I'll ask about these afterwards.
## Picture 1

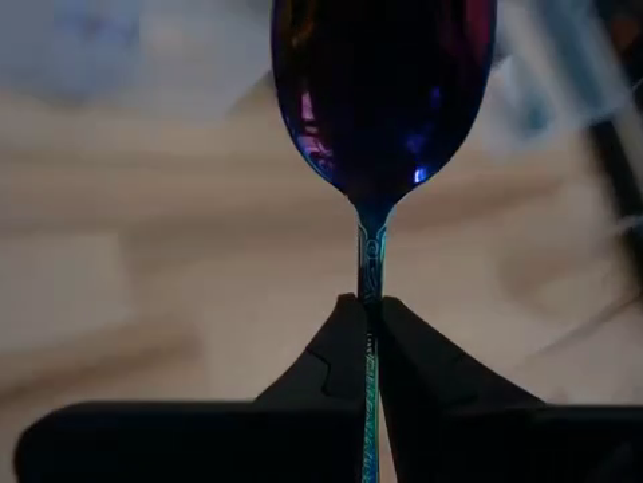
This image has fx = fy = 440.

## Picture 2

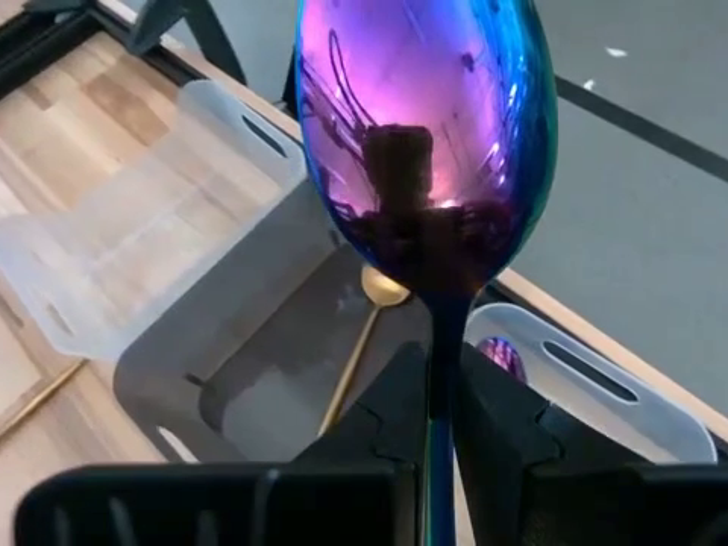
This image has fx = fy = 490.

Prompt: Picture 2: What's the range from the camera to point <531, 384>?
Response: 334 millimeters

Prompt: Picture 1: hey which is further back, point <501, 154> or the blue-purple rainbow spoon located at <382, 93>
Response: point <501, 154>

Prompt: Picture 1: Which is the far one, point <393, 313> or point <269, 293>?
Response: point <269, 293>

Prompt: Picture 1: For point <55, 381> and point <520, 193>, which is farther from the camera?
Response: point <520, 193>

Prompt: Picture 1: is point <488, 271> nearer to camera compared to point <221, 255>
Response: nope

